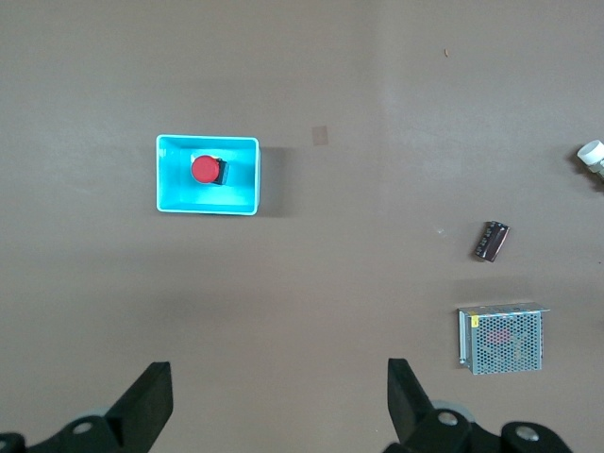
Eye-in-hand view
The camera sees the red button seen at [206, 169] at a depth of 0.503m.
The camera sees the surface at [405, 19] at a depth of 0.550m.
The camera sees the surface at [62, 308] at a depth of 0.609m.
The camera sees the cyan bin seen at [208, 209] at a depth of 0.528m.
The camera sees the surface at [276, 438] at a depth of 0.633m.
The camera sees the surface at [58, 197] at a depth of 0.588m.
